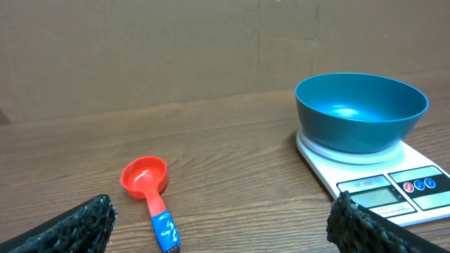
Question: With the scoop located at (144, 174) fixed, is moving the gripper to the right what it would take to align them? Return JSON.
Answer: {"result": false}

Question: Does the blue bowl located at (361, 109) need to move down or up in the image so that it reaches the white scale located at (394, 181)? Return JSON.
Answer: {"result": "down"}

Question: On screen, must the scoop located at (144, 174) move down or up to reach the blue bowl located at (361, 109)? Return JSON.
Answer: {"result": "up"}

Question: Which way, left or right, should the scoop located at (144, 174) be dragged across the image to reach the white scale located at (394, 181)? Return JSON.
Answer: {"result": "right"}

Question: Quick check: is the blue bowl located at (361, 109) left or right of the hand in the frame? Return JSON.
Answer: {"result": "right"}

